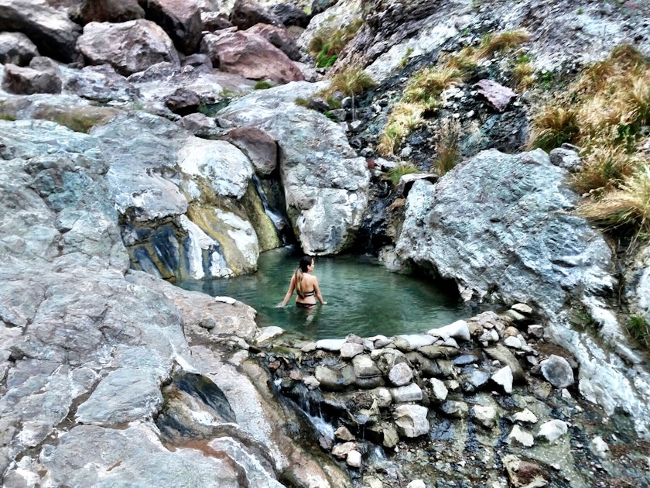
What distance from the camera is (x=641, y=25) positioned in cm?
769

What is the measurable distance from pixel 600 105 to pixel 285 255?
5.63 m

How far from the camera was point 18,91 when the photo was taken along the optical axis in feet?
32.1

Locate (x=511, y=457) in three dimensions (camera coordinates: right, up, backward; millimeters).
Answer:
(1395, -1598, -3115)

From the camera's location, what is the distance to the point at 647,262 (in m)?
3.99

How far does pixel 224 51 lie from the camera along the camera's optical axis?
15703 mm

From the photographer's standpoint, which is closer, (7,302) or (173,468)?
(173,468)

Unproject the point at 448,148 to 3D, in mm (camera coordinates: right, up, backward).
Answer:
(2313, 1791, -7789)

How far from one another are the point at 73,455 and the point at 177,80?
14418mm

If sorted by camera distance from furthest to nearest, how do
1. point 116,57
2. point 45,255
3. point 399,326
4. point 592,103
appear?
point 116,57
point 592,103
point 399,326
point 45,255

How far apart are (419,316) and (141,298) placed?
130 inches

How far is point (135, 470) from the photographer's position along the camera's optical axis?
176 cm

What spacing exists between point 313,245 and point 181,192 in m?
2.62

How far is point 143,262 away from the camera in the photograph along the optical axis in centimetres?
621

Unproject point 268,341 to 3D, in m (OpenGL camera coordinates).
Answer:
(-0.58, -1.01, -4.27)

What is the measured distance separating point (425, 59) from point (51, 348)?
35.8ft

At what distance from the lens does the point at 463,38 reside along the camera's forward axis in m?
10.6

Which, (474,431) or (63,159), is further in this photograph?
(63,159)

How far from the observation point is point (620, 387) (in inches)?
140

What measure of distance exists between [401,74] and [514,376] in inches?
358

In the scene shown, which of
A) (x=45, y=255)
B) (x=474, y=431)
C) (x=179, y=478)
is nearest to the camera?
(x=179, y=478)

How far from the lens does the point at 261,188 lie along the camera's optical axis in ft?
28.5

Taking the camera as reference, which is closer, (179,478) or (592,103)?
(179,478)
